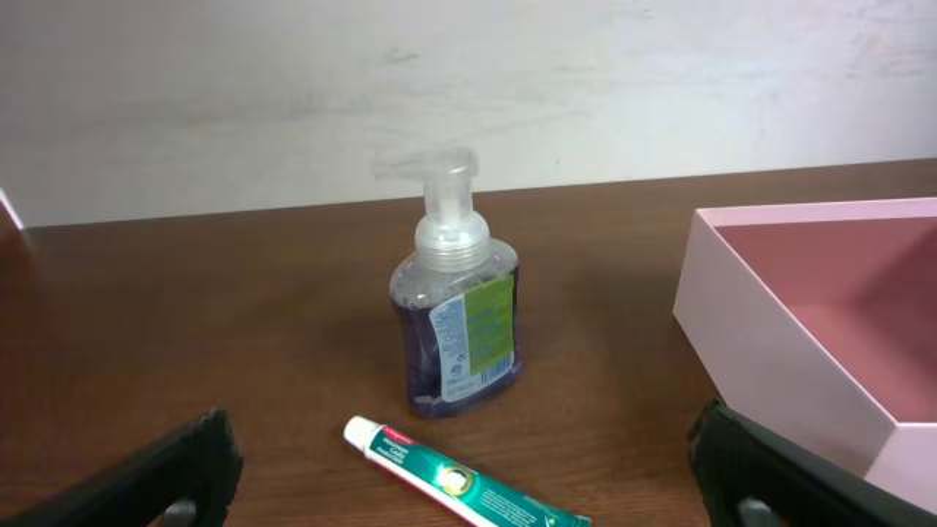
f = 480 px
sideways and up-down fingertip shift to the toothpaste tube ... Right by 0.9 cm; down by 14.3 cm
